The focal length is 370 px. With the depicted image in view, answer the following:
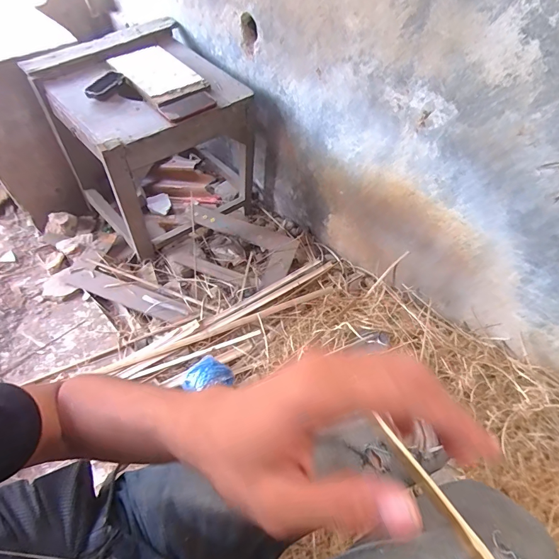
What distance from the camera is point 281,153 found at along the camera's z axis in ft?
3.71

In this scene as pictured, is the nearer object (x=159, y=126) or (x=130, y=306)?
(x=159, y=126)

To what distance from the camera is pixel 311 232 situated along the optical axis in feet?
3.96

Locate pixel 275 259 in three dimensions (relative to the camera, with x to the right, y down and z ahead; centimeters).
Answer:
(-1.2, -6.2, 112.7)

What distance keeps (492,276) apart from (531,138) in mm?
322

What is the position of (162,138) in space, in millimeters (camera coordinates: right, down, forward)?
(-275, -333, 874)

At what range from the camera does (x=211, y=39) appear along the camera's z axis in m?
1.09

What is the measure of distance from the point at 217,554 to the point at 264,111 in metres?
0.98

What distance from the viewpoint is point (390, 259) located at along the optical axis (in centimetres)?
107.0

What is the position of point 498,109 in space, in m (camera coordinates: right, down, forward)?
(0.375, -0.292, 0.636)

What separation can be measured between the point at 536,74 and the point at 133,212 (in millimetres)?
940

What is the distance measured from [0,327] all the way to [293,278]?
0.83 m

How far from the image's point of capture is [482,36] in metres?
0.59

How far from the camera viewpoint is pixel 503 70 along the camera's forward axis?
1.960 feet

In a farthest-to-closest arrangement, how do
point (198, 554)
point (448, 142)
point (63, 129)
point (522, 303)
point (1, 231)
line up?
1. point (1, 231)
2. point (63, 129)
3. point (522, 303)
4. point (448, 142)
5. point (198, 554)

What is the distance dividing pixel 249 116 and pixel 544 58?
682 mm

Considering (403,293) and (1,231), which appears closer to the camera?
(403,293)

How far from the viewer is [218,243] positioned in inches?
48.61

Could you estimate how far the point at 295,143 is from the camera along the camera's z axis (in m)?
1.06

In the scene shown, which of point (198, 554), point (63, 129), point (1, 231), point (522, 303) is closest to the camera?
point (198, 554)

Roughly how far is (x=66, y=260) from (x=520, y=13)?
47.46 inches

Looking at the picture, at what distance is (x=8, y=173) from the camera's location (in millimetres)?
1193

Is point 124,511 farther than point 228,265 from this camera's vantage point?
No
